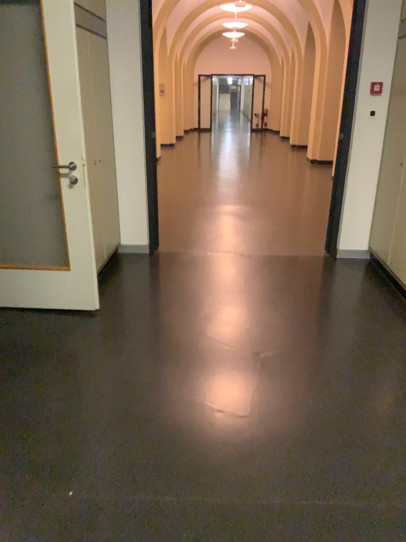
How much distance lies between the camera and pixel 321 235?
187 inches

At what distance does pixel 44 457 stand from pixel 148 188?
8.95 ft

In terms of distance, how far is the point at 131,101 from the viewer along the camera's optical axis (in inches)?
157

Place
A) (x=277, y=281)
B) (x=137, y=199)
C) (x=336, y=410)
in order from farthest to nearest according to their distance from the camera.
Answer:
1. (x=137, y=199)
2. (x=277, y=281)
3. (x=336, y=410)

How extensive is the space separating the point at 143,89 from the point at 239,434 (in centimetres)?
299

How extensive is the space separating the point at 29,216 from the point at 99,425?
1.61 metres

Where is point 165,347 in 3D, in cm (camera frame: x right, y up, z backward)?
(-22, -49, -271)

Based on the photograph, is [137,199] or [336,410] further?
[137,199]

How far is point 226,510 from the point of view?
5.40 feet

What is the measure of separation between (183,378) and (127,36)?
9.95ft

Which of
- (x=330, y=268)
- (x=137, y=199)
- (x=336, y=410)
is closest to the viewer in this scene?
(x=336, y=410)

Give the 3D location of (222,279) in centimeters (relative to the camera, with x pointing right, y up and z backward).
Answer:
(16, -12, -369)

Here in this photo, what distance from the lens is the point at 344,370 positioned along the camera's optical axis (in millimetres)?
2480

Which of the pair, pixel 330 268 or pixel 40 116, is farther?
pixel 330 268

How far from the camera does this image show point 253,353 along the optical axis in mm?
2646

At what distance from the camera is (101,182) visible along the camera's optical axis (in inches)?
156

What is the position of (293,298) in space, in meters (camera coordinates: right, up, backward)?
(0.68, -0.25, -3.37)

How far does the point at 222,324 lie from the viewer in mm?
2988

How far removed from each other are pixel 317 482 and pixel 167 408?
76cm

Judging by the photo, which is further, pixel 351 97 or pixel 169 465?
pixel 351 97

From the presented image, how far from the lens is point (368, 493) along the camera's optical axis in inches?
68.1

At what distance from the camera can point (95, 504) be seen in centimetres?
167

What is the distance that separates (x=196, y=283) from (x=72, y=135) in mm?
1504
